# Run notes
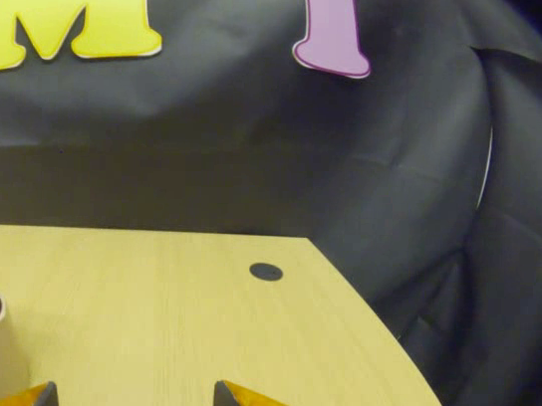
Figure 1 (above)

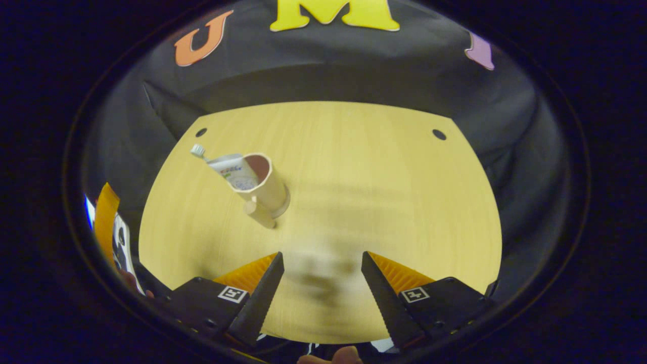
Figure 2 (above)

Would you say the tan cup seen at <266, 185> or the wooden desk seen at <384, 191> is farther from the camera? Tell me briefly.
The wooden desk.
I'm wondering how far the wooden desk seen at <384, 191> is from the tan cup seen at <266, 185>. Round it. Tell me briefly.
About 23 centimeters, straight-line.
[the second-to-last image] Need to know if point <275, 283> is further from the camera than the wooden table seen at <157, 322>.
Yes
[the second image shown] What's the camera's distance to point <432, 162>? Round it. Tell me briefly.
36 centimeters or so.
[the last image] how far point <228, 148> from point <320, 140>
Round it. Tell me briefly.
Approximately 27 centimeters.
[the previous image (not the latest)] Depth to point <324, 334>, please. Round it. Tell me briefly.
About 37 centimeters from the camera.
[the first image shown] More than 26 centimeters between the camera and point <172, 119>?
Yes
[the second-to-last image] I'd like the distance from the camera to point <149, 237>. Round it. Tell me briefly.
Approximately 53 centimeters.
